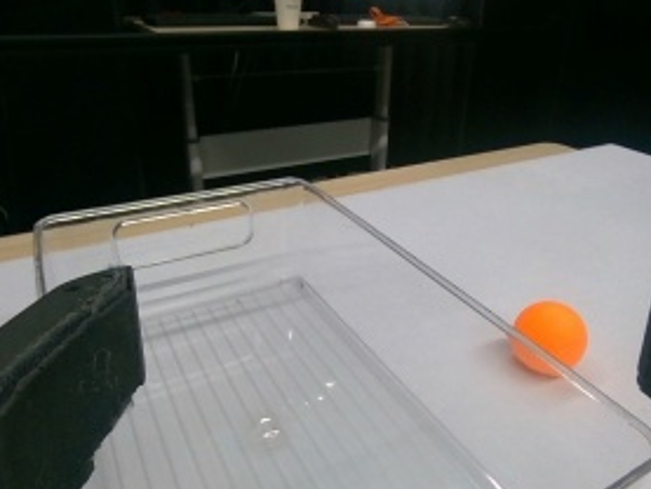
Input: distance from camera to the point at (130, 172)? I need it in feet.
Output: About 4.5 ft.
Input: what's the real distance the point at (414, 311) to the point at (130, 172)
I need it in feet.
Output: About 4.2 ft.
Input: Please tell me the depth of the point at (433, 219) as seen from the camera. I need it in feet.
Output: About 1.6 ft.
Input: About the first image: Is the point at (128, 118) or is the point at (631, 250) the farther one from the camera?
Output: The point at (128, 118).
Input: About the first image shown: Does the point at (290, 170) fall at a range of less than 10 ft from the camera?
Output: Yep.
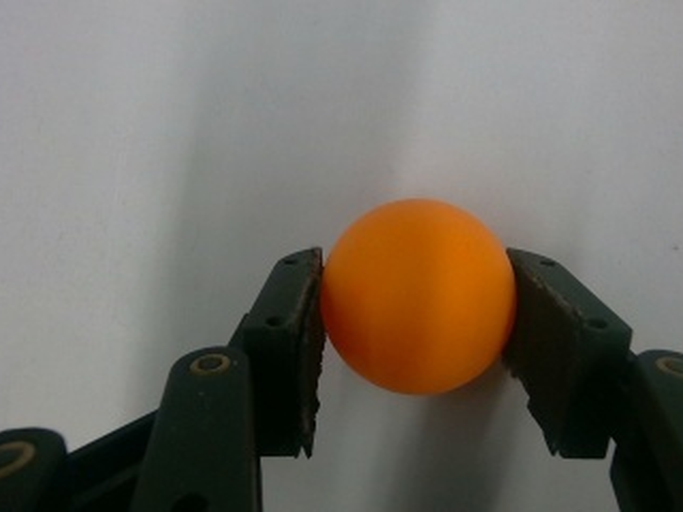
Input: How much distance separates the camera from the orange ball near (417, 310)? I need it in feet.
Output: About 0.2 ft.
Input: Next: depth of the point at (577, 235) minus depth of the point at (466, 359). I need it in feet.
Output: About 0.1 ft.
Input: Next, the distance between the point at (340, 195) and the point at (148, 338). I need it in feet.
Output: About 0.2 ft.
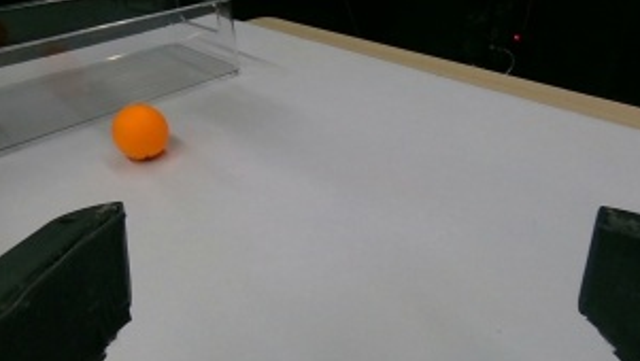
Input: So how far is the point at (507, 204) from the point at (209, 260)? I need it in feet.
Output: About 0.6 ft.
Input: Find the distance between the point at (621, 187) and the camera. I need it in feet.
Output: About 0.9 ft.
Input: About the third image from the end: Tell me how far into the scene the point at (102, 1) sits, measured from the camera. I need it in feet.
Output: About 4.5 ft.
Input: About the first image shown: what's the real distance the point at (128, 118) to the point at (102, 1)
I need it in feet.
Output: About 1.1 ft.
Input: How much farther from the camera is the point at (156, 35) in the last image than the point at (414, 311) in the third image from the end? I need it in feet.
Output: 0.5 ft.
